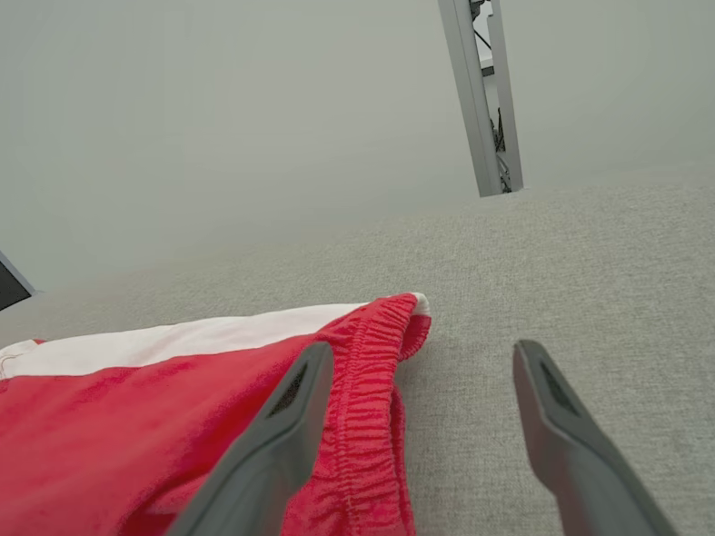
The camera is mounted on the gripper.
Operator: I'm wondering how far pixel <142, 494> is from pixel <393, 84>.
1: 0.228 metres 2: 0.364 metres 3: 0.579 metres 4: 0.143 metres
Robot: 3
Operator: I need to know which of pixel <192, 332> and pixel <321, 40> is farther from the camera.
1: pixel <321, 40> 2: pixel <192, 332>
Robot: 1
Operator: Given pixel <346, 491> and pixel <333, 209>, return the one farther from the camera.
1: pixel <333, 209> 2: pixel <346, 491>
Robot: 1
